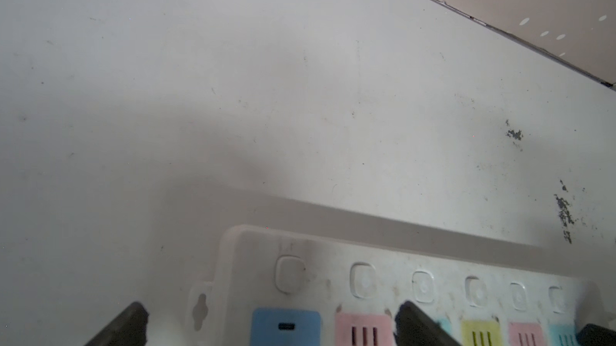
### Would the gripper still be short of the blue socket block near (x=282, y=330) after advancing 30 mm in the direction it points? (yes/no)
No

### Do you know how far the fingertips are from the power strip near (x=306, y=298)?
About 36 mm

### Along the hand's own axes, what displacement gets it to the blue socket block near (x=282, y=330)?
7 mm right, 26 mm down and 12 mm forward

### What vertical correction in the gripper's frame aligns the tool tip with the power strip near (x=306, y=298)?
21 mm down

